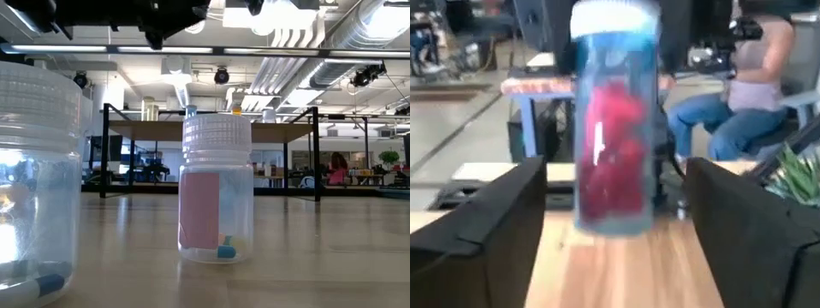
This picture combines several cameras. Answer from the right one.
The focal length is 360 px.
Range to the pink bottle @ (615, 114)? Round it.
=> 4 inches
